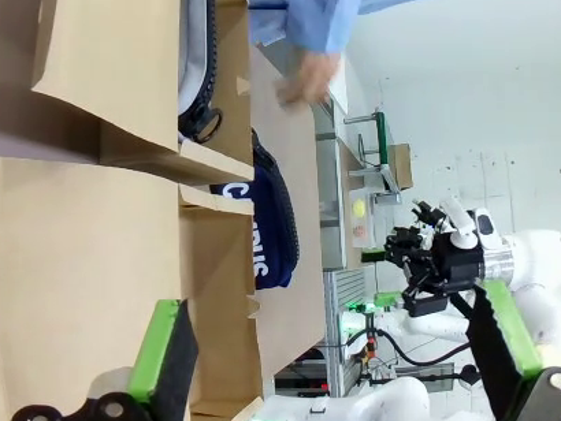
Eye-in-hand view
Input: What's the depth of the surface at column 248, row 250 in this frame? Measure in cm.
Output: 58.7
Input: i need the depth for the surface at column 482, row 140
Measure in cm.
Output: 340.0
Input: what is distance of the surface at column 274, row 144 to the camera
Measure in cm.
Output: 95.1
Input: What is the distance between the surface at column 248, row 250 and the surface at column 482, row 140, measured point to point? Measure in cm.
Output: 324.2
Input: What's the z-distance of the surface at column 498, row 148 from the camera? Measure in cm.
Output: 335.9
